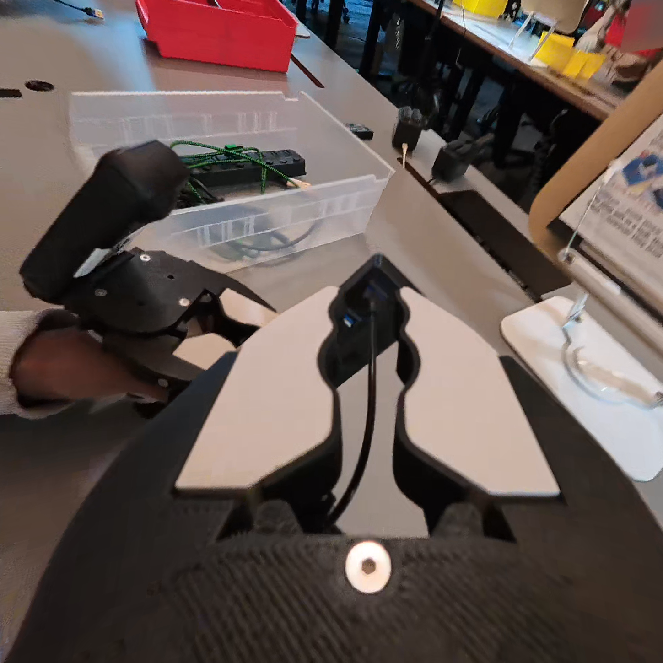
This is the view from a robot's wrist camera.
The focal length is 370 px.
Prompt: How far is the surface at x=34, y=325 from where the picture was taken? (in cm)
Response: 24.7 centimetres

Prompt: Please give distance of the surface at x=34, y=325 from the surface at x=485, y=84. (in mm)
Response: 3931 millimetres

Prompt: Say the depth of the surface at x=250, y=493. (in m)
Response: 0.067 metres

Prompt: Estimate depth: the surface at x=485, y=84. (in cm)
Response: 308.0 centimetres

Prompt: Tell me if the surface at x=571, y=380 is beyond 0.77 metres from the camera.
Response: nope

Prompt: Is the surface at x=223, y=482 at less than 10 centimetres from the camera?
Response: yep

